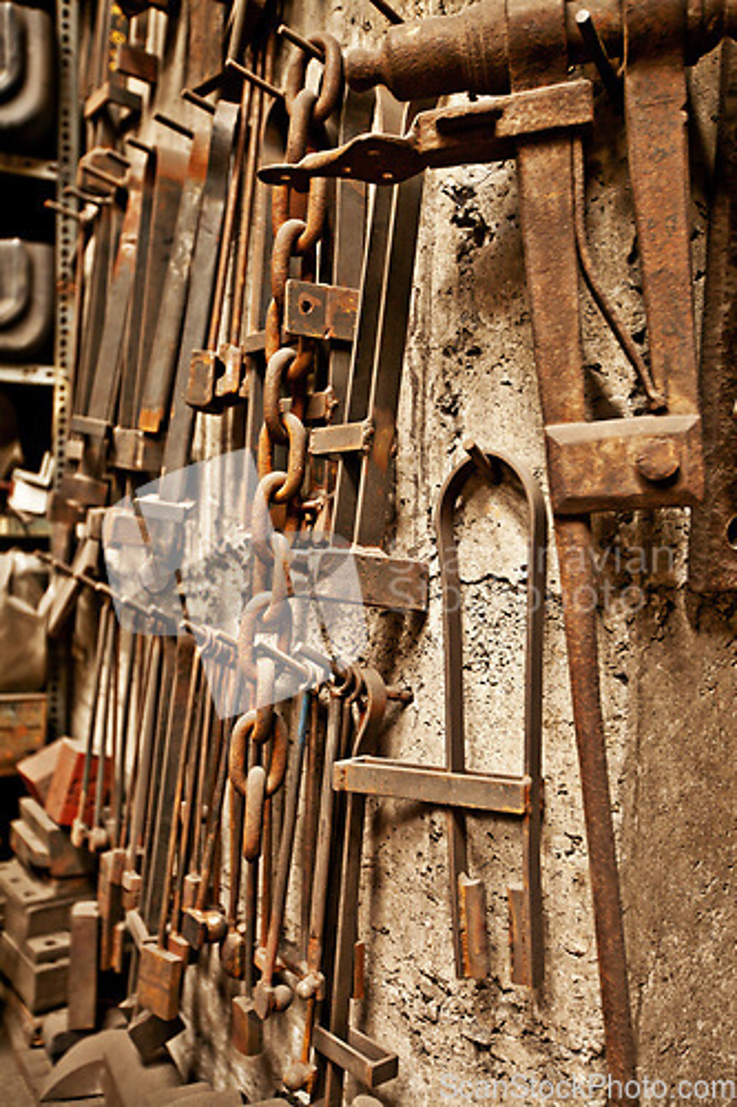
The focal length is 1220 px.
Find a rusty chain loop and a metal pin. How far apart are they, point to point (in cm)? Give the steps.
Rusty chain loop: at (288, 435), depth: about 111.3 cm
Metal pin: at (600, 56), depth: about 87.6 cm
Offset in the image plane: about 34.5 cm
Depth offset = 111.3 - 87.6 = 23.7 cm
Straight-line distance = sqrt(offset in the image plane^2 + depth offset^2) = sqrt(34.5^2 + 23.7^2) = 41.9 cm
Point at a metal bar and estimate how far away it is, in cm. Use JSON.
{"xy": [366, 330], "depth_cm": 111.0}
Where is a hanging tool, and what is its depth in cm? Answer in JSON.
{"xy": [454, 745], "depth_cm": 101.3}
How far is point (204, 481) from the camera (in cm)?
150.5
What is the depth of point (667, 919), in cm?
98.0
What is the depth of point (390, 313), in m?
1.093
